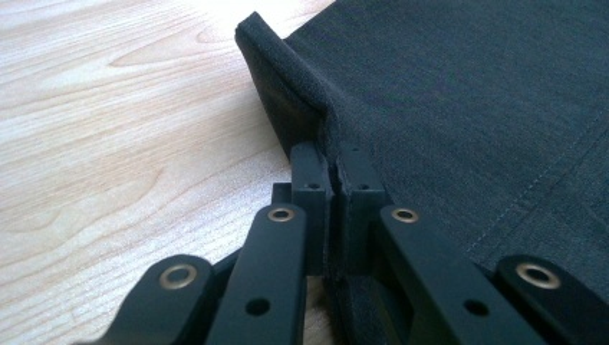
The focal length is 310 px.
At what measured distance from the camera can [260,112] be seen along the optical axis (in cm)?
14.2

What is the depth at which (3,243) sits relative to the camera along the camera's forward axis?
0.12 meters

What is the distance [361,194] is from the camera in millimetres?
79

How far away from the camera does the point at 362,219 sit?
3.18 inches
